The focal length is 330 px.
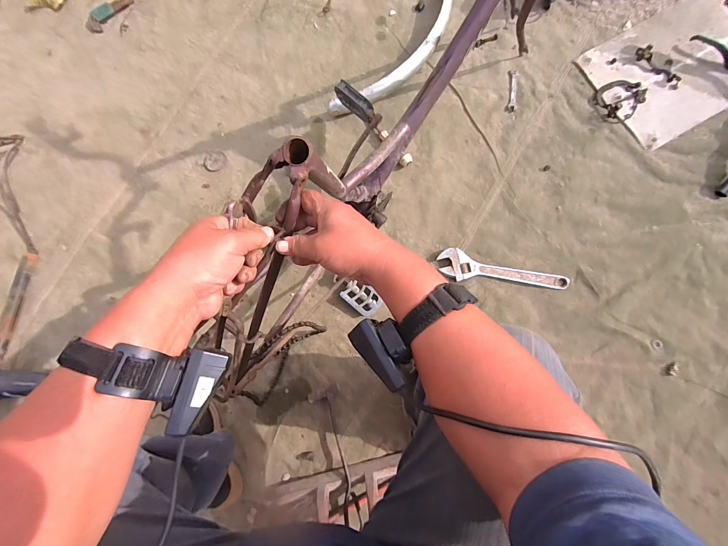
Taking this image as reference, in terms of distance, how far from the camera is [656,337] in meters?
0.690

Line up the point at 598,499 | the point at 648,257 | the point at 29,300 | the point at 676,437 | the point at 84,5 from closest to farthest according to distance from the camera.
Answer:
the point at 598,499 → the point at 676,437 → the point at 648,257 → the point at 29,300 → the point at 84,5

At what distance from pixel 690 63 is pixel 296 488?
1343 mm

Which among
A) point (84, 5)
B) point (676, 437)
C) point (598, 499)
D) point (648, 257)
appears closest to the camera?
point (598, 499)

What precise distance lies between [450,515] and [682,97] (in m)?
1.052

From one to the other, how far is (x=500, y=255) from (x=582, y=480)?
0.623 m

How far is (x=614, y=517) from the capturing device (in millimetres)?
165

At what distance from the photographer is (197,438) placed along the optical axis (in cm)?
59.1

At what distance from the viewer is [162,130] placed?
893 mm

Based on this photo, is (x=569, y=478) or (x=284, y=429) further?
(x=284, y=429)

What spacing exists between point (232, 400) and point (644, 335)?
938 mm

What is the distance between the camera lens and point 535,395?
0.226m

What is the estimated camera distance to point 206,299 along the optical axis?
11.73 inches

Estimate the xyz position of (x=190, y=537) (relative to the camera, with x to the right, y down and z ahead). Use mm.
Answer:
(-194, 295, 364)

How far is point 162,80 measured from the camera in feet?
3.072

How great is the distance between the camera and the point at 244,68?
2.969ft

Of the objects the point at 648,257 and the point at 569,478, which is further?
the point at 648,257

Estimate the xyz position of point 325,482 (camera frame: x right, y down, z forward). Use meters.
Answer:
(-0.082, 0.445, 0.693)

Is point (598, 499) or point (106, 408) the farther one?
point (106, 408)

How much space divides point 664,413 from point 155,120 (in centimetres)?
140.6

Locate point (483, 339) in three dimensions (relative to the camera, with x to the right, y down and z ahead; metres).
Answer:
(0.093, 0.052, 0.254)

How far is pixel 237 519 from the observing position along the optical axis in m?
0.728

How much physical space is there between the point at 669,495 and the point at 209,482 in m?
0.894
